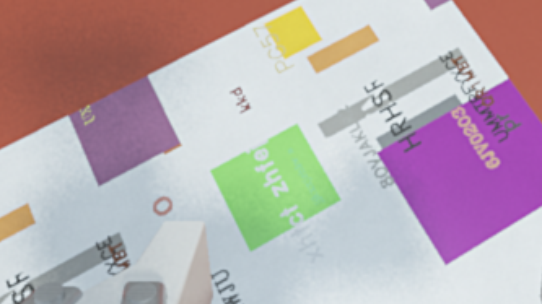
Should the jaws be shifted right to match up with the sheet of paper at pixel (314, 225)?
A. No
B. Yes
A
do i go right to grab pixel (448, 241)?
A. Yes
B. No
A
What's the distance from my viewpoint to the sheet of paper?
A. 3.6 centimetres
B. 13.7 centimetres
C. 26.6 centimetres
D. 7.0 centimetres
C
